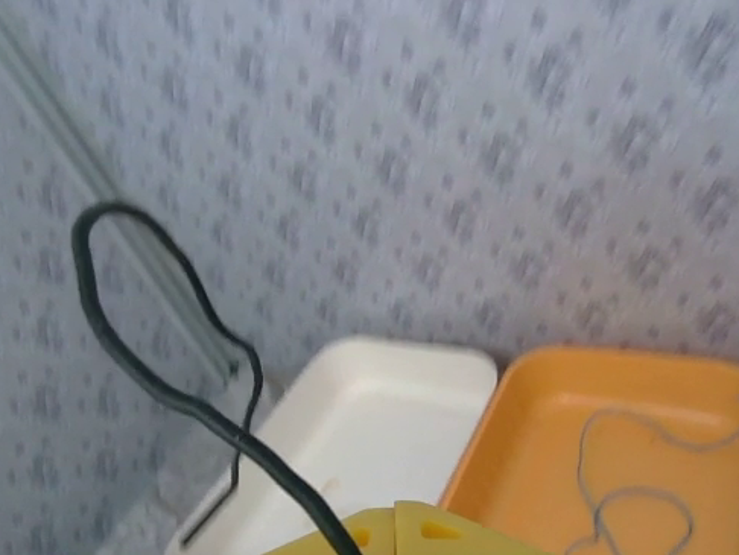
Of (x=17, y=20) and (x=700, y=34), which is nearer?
(x=700, y=34)

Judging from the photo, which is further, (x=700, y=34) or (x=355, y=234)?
(x=355, y=234)

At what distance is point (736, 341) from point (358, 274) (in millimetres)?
413

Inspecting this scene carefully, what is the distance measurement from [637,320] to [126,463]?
70.9 cm

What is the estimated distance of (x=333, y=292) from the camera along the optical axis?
0.77 metres

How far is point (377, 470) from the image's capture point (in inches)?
26.68

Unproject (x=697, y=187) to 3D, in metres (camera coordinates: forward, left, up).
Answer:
(0.485, -0.271, 0.074)

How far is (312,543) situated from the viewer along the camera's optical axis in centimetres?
7.6

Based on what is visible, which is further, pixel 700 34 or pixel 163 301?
pixel 163 301

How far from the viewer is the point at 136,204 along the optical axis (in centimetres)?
84.1

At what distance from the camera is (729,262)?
1.681 feet

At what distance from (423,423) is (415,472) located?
2.80 inches

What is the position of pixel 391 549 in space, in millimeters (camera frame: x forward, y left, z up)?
(74, -3, -35)

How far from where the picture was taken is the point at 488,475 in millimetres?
577

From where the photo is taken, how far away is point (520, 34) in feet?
1.55

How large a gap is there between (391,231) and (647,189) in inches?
10.54

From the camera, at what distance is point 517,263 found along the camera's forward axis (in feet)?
2.02

